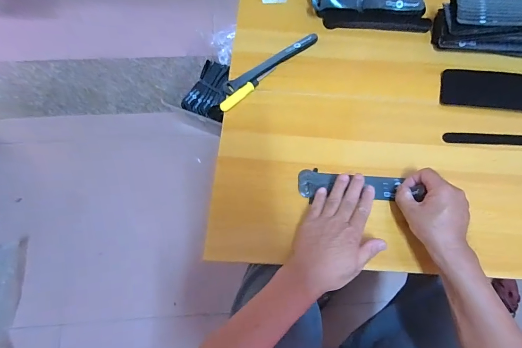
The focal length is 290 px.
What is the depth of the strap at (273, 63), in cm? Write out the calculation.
Opposite edges: (227, 91), (317, 38)
Actual size ≈ 18.9 cm
Size in the image = √((317 − 227)² + (91 − 38)²) = 104 px
Distance from the camera = focal length × actual size / size in the image = 290 × 18.9 / 104 = 52.7 cm
